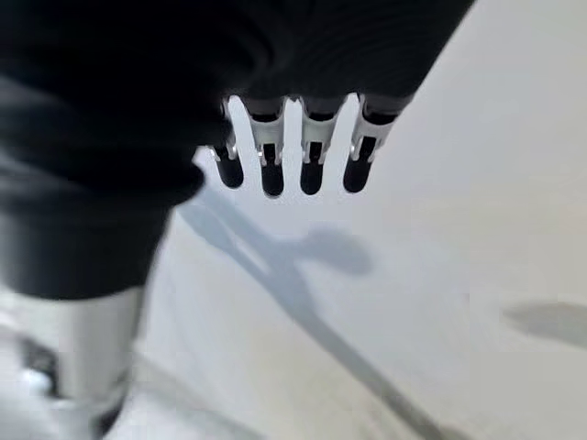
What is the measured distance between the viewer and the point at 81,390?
0.119 metres

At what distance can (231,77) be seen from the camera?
0.059 meters

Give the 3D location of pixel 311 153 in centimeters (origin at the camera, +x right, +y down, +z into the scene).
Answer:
(1.9, -4.8, 17.1)

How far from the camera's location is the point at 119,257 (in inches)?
3.33

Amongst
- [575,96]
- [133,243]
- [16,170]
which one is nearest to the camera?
[16,170]

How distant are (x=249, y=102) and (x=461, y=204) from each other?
0.261 metres

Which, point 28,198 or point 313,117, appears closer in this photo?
point 28,198

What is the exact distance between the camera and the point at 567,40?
0.258m

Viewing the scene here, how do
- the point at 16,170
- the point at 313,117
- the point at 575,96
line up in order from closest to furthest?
the point at 16,170 → the point at 313,117 → the point at 575,96

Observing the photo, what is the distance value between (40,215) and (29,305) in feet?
0.141

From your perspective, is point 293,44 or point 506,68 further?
point 506,68

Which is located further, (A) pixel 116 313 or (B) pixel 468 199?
(B) pixel 468 199

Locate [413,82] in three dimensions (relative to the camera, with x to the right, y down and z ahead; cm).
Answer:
(3.5, -4.0, 7.7)

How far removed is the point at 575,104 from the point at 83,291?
38.5 centimetres

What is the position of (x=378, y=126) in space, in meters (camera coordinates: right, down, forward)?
(0.041, -0.045, 0.121)

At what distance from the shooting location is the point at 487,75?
282 mm

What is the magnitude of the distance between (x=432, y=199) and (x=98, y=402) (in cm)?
31.1

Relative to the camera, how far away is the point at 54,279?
3.17 inches

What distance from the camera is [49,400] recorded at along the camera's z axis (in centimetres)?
11.6

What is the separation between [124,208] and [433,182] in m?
0.304

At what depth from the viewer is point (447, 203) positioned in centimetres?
29.2

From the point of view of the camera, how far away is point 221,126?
6.7 centimetres
